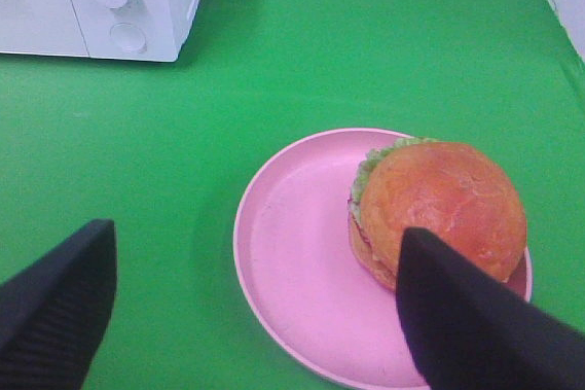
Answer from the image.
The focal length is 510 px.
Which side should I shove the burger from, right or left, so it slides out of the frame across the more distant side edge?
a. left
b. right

b

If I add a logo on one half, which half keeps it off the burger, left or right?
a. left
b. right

a

